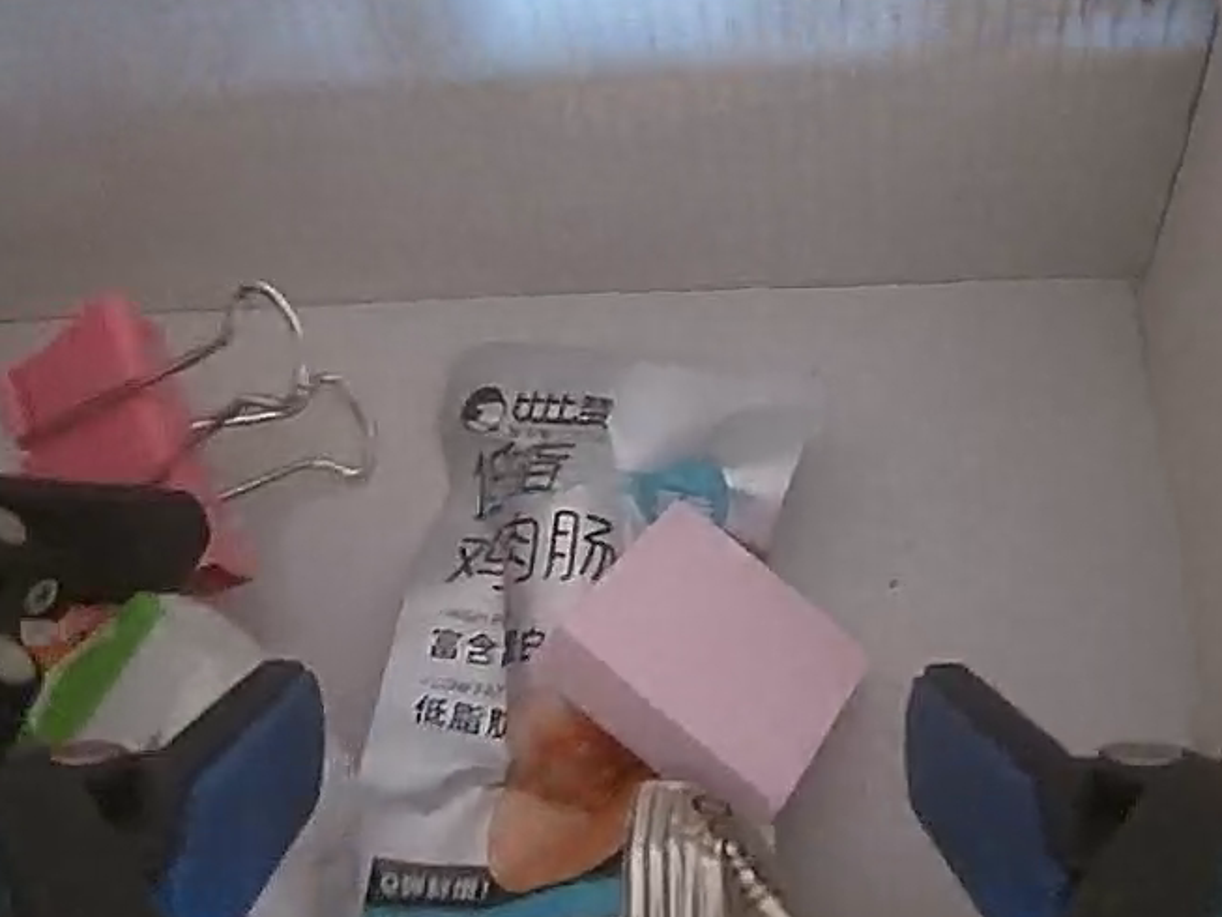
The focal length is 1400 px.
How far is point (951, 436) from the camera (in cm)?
24.4
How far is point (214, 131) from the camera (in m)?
0.232
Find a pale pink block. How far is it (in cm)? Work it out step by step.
Pixel: (697, 655)
Edge pixels: (602, 578), (814, 753)
Span in the image = √((814 - 602)² + (753 - 578)²) = 275 px
Actual span ≈ 4.1 cm
Depth = focal length × actual span / span in the image = 1400 × 4.1 / 275 = 20.9 cm
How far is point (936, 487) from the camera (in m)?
0.239
